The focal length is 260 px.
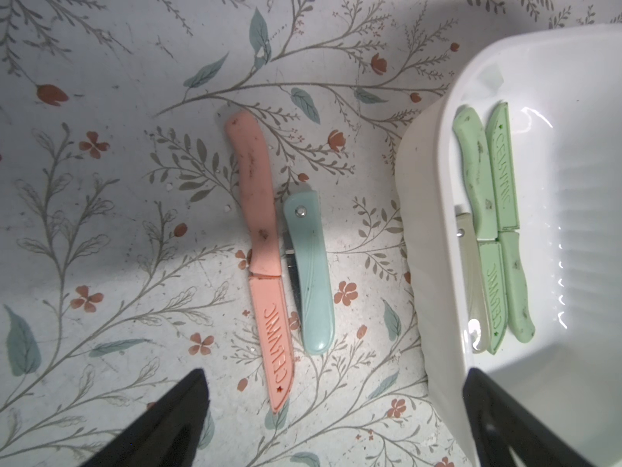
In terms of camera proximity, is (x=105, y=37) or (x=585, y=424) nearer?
(x=105, y=37)

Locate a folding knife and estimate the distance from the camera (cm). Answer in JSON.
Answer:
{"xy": [311, 274], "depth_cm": 15.9}

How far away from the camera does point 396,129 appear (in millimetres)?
168

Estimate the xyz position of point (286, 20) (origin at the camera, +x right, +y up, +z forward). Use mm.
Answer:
(-13, 114, 151)

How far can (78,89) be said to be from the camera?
0.140 meters

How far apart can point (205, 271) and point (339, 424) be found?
0.136 m

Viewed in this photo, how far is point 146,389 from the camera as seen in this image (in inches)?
6.28

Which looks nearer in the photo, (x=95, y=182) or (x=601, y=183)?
(x=95, y=182)

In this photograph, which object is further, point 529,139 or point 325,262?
point 529,139

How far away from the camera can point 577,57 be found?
0.128 m

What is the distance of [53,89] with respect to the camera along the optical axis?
138mm

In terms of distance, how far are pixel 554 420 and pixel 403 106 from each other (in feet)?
0.796

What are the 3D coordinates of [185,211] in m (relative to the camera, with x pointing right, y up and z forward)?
(-0.069, 0.011, 0.153)

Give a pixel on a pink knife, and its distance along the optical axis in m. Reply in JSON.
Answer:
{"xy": [260, 227], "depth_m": 0.151}

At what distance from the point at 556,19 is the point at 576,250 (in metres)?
0.166

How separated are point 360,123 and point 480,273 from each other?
0.441ft

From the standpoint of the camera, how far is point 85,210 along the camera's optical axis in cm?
14.5

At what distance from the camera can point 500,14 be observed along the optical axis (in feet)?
0.565

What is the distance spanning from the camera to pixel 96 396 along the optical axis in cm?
15.6
